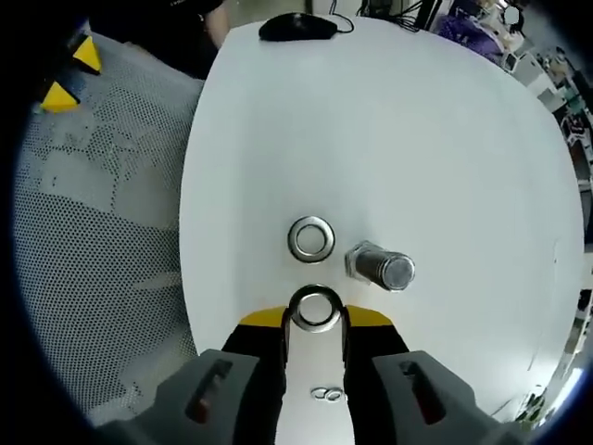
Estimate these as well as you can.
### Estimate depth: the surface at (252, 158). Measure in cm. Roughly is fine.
About 17 cm from the camera.

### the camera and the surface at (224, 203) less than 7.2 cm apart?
No.

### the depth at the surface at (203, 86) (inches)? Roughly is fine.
Estimated at 8 in.

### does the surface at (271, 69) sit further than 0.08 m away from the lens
Yes.

